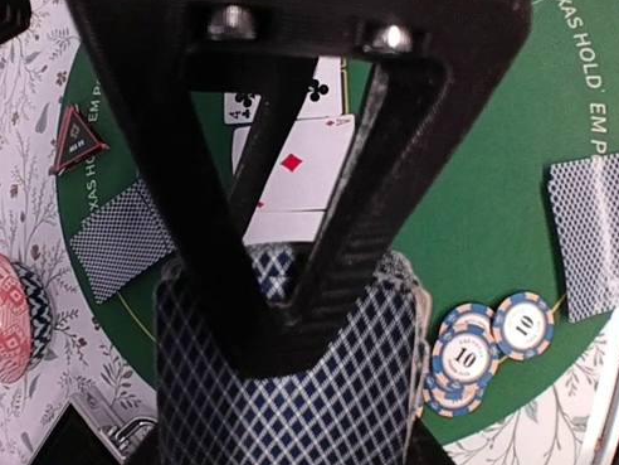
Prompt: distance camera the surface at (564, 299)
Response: 22.7 cm

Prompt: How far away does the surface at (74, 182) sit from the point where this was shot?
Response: 33.5 cm

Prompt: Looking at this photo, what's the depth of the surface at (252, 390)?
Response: 6.6 cm

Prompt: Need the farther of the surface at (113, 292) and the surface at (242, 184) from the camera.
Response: The surface at (113, 292)

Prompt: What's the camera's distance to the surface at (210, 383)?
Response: 6.5 cm

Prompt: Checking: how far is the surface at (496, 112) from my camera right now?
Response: 24.1 cm

